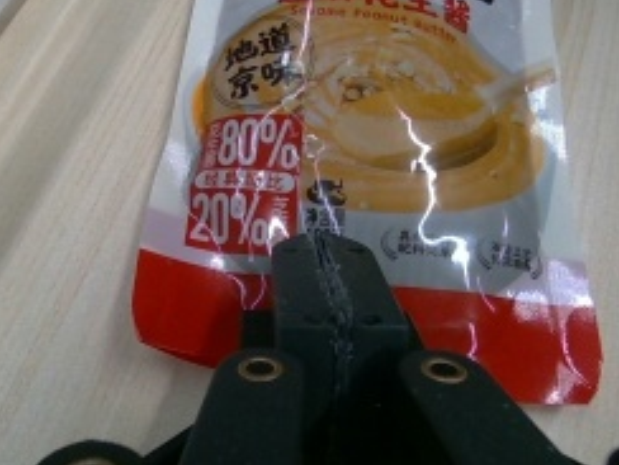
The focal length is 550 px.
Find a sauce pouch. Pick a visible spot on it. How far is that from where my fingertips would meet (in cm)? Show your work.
Where the fingertips would meet: pixel (316, 283), depth ≈ 11.4 cm
Sauce pouch: pixel (379, 133), depth ≈ 11.4 cm
Forward = object depth - fingertip depth = 11.4 - 11.4 = 0.0 cm
Right of the fingertips ≈ 1.3 cm
Down from the fingertips ≈ -3.1 cm
Straight-line distance = √(forward² + right² + down²) = √(0.0² + 1.3² + (-3.1)²) = 3.4 cm
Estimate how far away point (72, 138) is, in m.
0.127
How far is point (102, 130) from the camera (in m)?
0.129
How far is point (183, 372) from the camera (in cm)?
10.8
